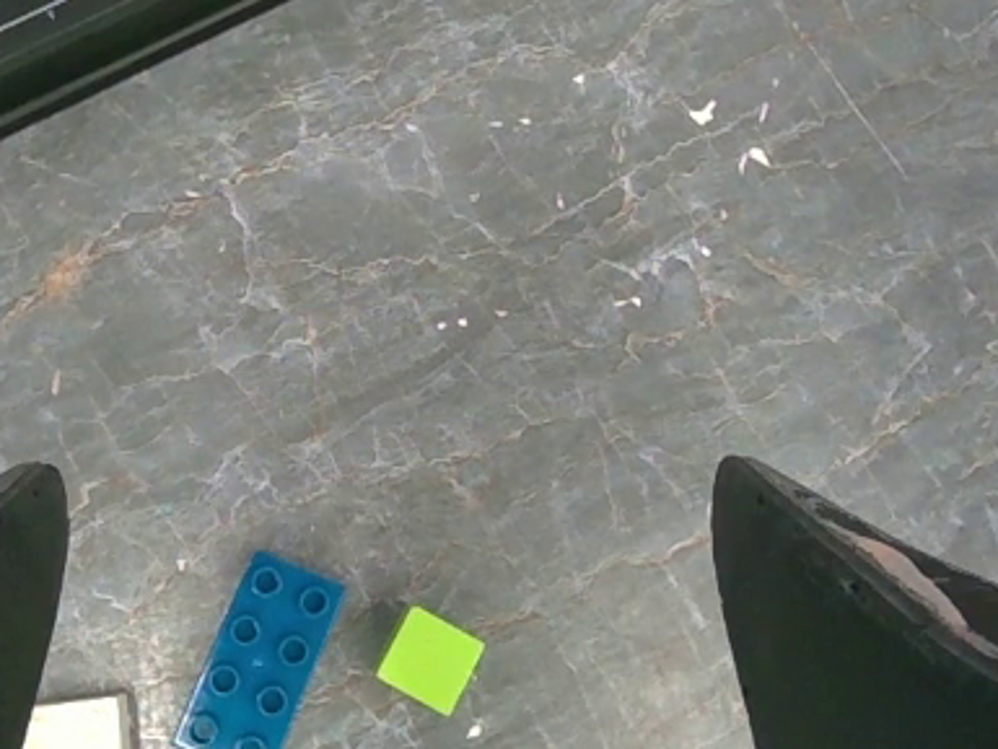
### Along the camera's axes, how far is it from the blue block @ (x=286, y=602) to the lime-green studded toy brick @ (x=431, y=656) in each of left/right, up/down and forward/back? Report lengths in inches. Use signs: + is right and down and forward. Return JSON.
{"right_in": 1.8, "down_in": 0.5, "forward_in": -0.6}

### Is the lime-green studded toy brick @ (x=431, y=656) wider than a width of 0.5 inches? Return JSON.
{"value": true}

